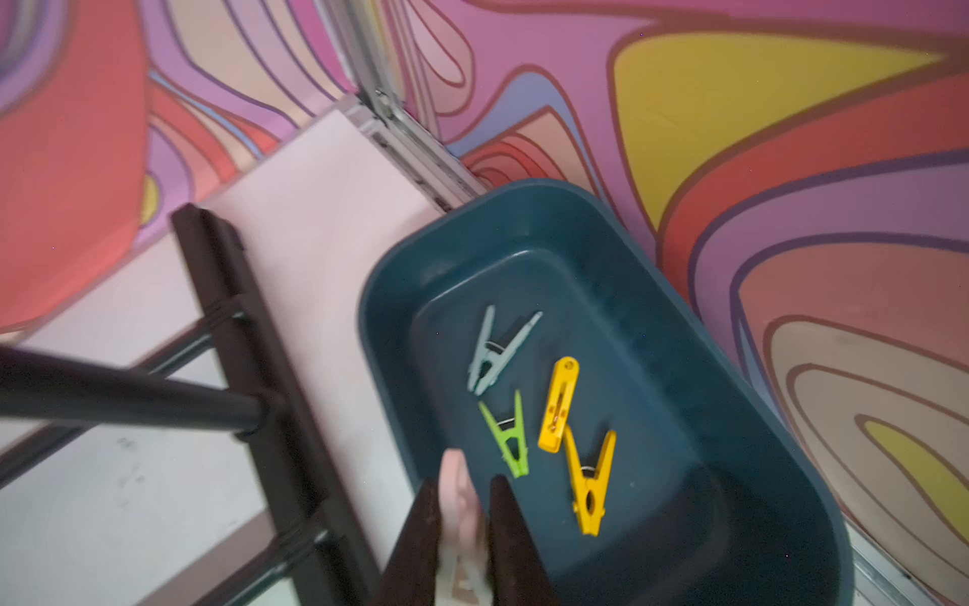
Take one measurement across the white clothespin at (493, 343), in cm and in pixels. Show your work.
Actual span ≈ 2.7 cm
Edge pixels: (479, 333), (512, 356)
Span in pixels = sqrt((512 - 479)^2 + (356 - 333)^2) = 40 px
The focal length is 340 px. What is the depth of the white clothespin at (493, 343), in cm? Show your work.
Distance = focal length * actual span / span in pixels = 340 * 2.7 / 40 = 23.0 cm
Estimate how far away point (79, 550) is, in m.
0.242
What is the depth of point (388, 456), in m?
0.232
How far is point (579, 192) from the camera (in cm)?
21.2
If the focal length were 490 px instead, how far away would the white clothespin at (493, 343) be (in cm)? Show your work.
Distance = focal length * actual span / span in pixels = 490 * 2.7 / 40 = 33.1 cm
